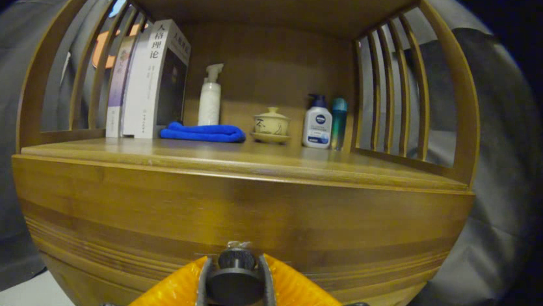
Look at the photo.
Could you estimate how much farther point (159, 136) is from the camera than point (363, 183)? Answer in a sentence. I'd say 186 mm.
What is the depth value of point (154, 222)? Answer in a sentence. That's 121 mm.
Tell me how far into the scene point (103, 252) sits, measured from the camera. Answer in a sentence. I'd estimate 115 mm.
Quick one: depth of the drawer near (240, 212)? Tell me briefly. Around 127 mm.
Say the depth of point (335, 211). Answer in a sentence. It's 134 mm away.
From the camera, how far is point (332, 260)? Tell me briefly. Roughly 138 mm.
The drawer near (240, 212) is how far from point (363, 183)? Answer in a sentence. They're about 88 mm apart.
